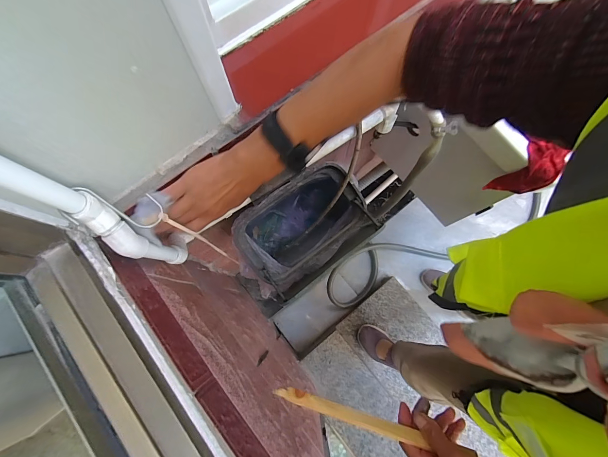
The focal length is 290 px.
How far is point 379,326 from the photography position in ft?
3.55

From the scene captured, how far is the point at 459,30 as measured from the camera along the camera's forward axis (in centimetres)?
22.4

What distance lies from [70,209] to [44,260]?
0.07m

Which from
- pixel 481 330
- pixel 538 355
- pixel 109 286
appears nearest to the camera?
pixel 538 355

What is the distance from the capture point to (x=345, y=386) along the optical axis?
0.96m

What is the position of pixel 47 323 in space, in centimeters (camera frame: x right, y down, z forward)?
(-23.9, 8.9, 27.2)

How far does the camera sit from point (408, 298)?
1094mm

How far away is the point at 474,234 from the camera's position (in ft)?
4.02

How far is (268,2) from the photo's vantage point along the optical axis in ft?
1.21

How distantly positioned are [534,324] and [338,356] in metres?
0.85

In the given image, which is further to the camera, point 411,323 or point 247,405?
point 411,323

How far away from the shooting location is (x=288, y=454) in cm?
37.9

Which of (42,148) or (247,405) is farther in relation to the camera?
(247,405)

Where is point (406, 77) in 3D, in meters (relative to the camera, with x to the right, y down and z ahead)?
(0.092, -0.136, 0.262)

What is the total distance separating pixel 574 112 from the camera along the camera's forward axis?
7.50 inches

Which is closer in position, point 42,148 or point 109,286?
point 42,148

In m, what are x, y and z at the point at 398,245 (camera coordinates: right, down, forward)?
(0.396, 0.070, 1.215)

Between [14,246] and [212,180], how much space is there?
190 millimetres

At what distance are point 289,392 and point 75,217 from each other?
0.31 m

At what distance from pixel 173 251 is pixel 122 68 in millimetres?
258

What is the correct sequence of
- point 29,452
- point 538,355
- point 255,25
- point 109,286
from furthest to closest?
point 29,452 > point 255,25 > point 109,286 > point 538,355

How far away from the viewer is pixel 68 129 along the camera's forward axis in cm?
24.2

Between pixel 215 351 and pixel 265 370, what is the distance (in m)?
0.20
